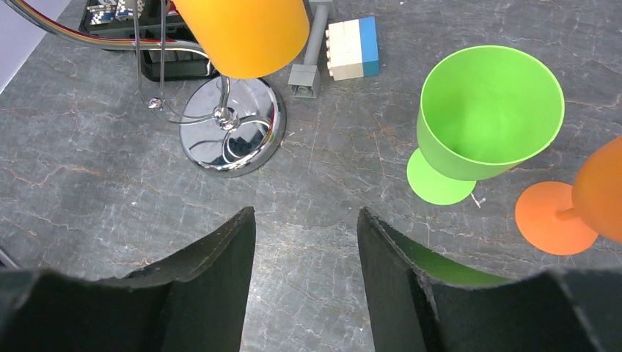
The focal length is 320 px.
From the camera's view, does putting your hand on the right side of the blue-and-white block at (350, 34) and pushing move the blue-and-white block at (350, 34) toward the orange goblet? no
With a barrier placed midway between the orange goblet and the blue-and-white block at (350, 34), which side of it in the image, right or left, would the arm reach to grab the orange goblet? right
